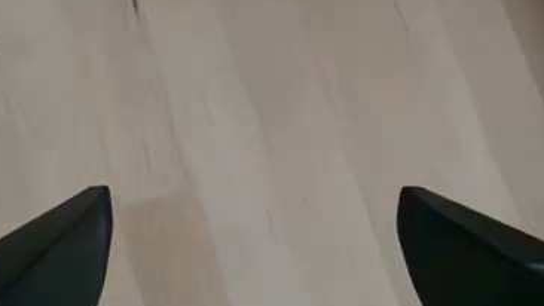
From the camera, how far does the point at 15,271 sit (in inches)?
2.53

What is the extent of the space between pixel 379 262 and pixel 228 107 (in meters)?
0.128

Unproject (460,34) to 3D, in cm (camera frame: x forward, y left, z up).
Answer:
(33.2, -12.3, 7.8)

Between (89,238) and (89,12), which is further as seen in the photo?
(89,12)

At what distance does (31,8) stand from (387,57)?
22.4 centimetres

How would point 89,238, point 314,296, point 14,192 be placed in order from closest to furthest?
1. point 89,238
2. point 14,192
3. point 314,296

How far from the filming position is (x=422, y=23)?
1.076 ft

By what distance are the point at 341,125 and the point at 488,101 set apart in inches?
3.97

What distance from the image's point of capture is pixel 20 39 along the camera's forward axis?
0.271 m

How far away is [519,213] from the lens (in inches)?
12.68

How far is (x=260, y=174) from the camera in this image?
0.952 ft

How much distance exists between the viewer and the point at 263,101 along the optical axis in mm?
297

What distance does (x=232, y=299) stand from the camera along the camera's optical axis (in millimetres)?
277

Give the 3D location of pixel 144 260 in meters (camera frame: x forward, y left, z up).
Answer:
(0.269, 0.072, -0.061)

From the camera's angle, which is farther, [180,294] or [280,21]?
[280,21]

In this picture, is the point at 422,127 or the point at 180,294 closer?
the point at 180,294

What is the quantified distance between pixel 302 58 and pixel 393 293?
15.1 cm

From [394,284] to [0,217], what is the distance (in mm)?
230

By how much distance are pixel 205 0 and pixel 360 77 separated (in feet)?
0.357

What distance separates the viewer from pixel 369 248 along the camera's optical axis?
298mm

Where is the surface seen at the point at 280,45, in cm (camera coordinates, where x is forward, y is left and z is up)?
(30.5, -0.4, 6.8)

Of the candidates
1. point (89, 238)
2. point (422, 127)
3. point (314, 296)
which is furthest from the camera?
point (422, 127)

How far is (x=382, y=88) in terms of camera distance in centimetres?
31.5
